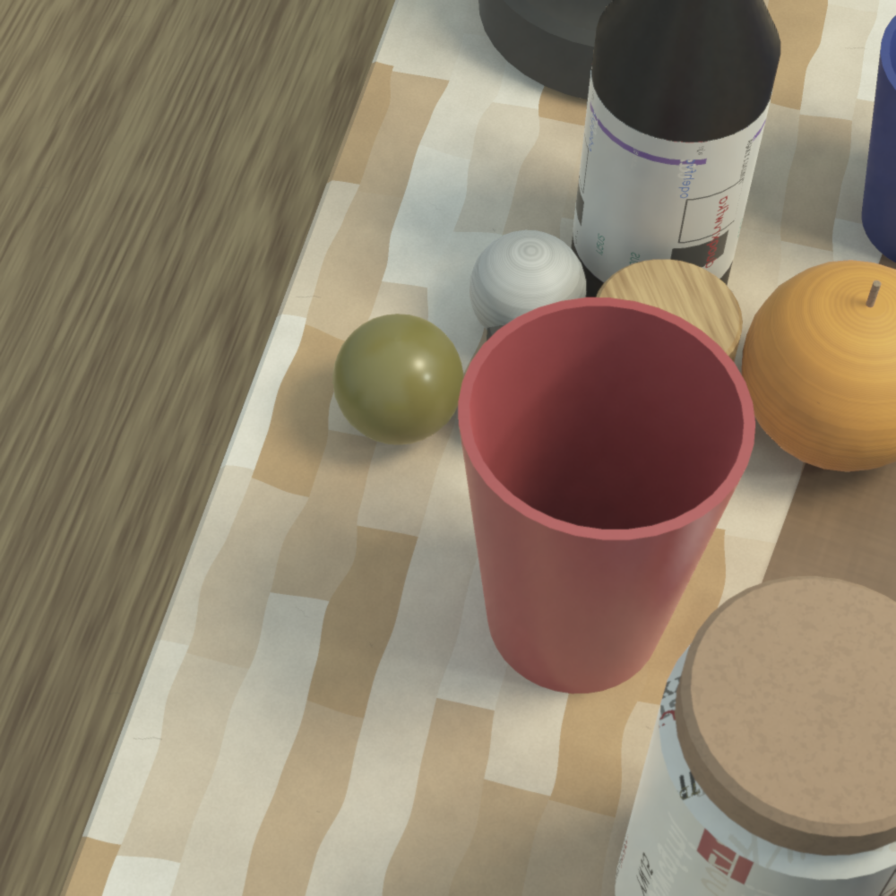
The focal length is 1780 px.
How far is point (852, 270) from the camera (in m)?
0.560
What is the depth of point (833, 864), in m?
0.392
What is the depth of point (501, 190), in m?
0.657
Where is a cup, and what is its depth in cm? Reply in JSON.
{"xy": [601, 459], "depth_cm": 53.5}
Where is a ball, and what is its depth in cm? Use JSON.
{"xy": [523, 276], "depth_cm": 58.6}
